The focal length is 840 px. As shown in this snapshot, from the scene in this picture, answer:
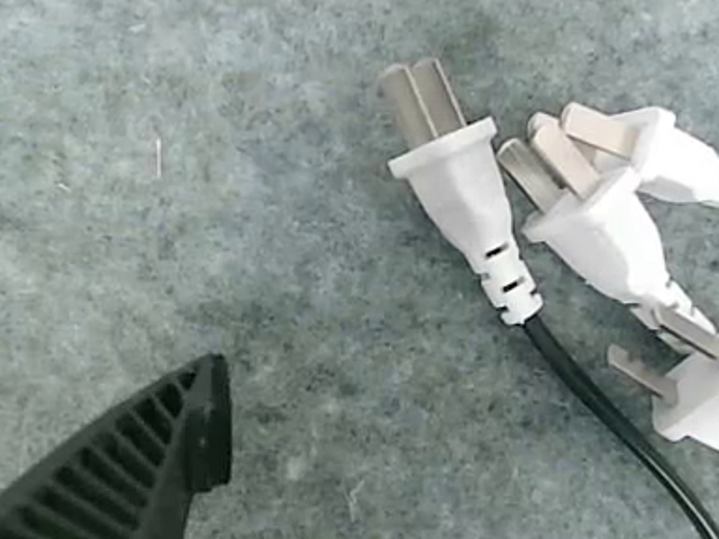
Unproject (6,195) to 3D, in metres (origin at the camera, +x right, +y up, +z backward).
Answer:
(-0.067, 0.014, -0.157)

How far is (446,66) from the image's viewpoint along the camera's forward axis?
0.181m

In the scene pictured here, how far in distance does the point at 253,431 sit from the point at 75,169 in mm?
61

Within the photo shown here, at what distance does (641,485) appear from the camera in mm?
170

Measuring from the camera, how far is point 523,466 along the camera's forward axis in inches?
6.51

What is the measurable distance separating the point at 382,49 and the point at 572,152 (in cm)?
4.6

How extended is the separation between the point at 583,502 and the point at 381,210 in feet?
0.224

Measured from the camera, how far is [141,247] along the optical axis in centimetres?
16.0

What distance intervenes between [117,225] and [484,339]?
0.248 ft

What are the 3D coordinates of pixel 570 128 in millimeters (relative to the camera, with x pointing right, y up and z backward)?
(40, 27, -163)

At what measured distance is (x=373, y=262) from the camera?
0.555 feet

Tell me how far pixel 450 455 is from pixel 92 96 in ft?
0.326

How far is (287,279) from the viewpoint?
0.165m

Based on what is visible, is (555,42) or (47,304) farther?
(555,42)

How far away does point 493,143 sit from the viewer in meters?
0.179

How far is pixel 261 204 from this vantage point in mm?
167

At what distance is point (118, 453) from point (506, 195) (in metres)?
0.100

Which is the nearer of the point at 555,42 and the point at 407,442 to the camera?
the point at 407,442

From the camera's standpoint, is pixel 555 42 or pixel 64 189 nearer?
pixel 64 189

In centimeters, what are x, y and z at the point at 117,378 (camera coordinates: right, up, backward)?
(-4.5, -2.0, -15.3)

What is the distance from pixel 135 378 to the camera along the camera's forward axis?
154 mm
